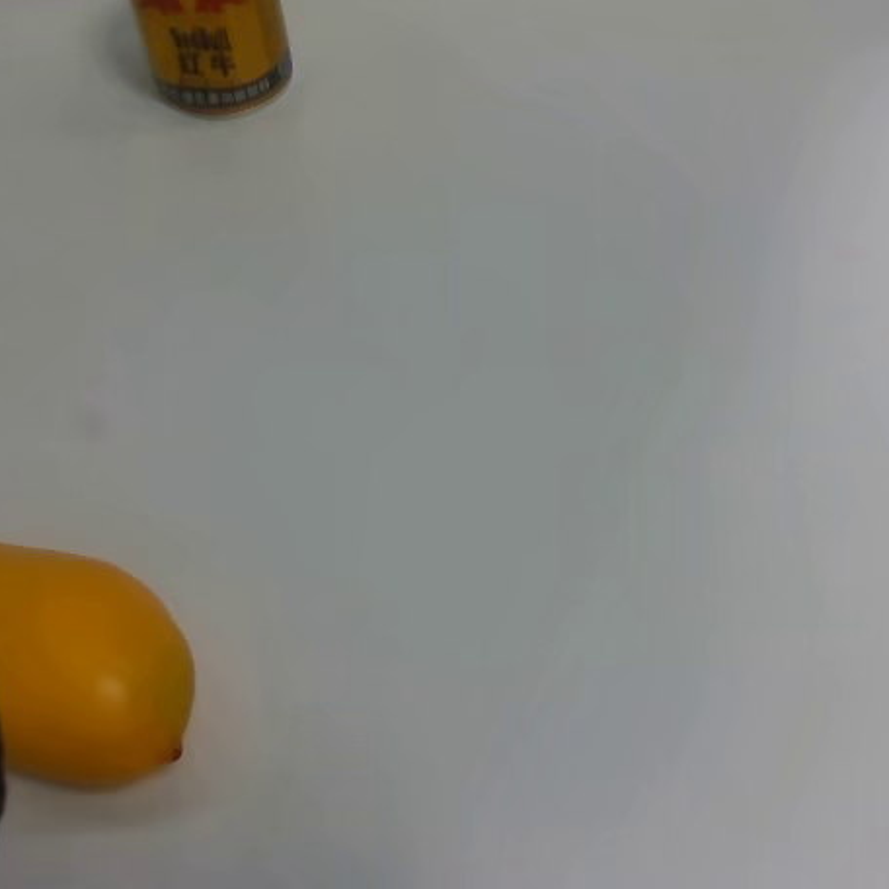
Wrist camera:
1. How far ahead along the tool axis is the mango at column 22, row 648 from the TCP? Reply in plain English.
The approach depth from the fingertips to the mango at column 22, row 648 is about 195 mm.
2. Find the left/right offset of the mango at column 22, row 648 relative to the tips of the gripper. Reply in plain English.
In the left-right direction, the mango at column 22, row 648 is displaced from the claw by 123 mm left.
